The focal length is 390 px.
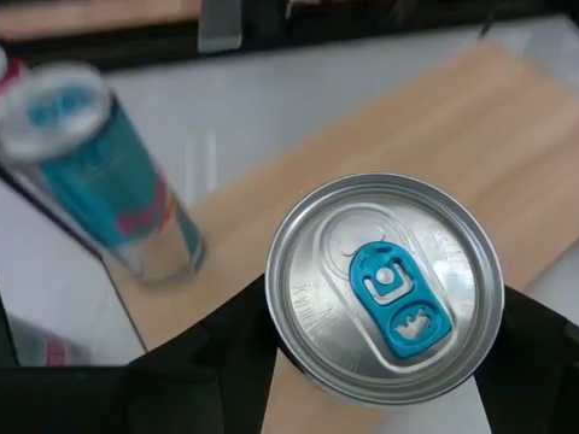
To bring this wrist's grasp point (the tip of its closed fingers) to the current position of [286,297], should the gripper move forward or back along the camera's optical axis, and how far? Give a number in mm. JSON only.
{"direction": "back", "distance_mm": 22}

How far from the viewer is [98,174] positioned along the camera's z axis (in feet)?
0.56

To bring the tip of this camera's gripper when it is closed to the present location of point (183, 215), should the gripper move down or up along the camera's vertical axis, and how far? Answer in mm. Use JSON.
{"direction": "up", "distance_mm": 21}

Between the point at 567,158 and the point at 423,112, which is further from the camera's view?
the point at 423,112

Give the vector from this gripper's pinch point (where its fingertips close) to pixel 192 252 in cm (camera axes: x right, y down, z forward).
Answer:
(-8.1, 0.3, 14.7)

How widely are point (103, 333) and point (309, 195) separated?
0.28m

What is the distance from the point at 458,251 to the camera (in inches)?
3.42

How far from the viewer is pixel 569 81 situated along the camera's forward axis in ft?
1.30

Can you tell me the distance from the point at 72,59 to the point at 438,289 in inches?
21.14

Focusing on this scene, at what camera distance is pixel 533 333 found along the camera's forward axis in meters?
0.07

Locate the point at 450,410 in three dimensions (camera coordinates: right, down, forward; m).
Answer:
(0.107, 0.129, 0.247)

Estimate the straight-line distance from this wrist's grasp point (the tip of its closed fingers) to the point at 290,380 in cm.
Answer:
13.8

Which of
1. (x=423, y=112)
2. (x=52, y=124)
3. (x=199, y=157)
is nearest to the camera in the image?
(x=52, y=124)

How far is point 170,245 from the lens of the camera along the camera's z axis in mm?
233

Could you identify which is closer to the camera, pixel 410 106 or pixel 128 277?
pixel 128 277

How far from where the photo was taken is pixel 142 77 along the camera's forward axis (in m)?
0.48

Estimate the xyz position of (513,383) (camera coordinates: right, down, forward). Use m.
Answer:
(0.042, 0.031, 0.069)

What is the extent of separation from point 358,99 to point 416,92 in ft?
0.27

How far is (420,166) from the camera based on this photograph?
298 mm

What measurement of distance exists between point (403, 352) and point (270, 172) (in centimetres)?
24.0

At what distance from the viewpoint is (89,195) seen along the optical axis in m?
0.18

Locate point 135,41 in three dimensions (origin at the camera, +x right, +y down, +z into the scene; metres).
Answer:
(-0.187, -0.215, 0.497)

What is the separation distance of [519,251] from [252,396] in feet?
0.76

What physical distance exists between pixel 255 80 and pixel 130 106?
0.14 m

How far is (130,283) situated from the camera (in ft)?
0.88

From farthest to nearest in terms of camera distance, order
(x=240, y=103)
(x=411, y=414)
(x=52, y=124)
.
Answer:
(x=240, y=103) → (x=411, y=414) → (x=52, y=124)

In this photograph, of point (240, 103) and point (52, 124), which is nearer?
point (52, 124)
